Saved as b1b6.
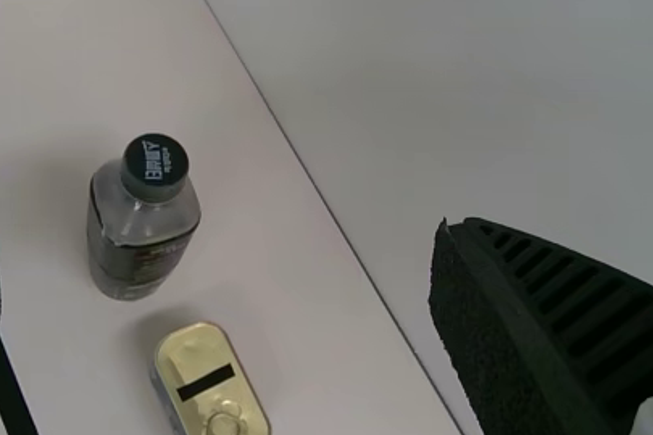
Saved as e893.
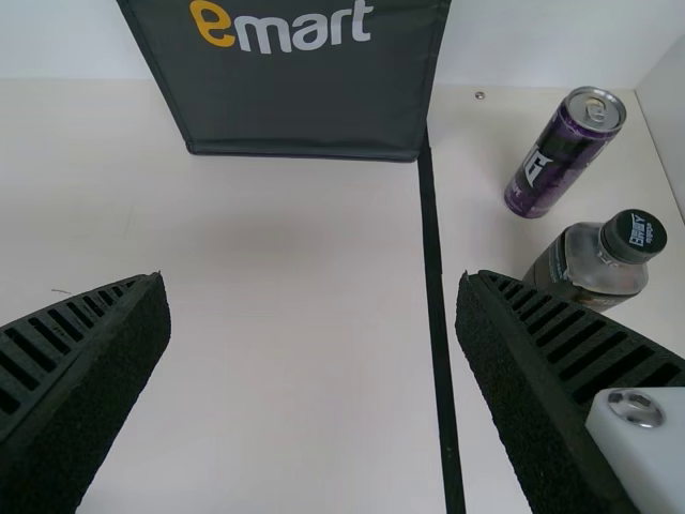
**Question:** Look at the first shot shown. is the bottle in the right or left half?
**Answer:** Left

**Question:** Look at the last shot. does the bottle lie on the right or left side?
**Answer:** Right

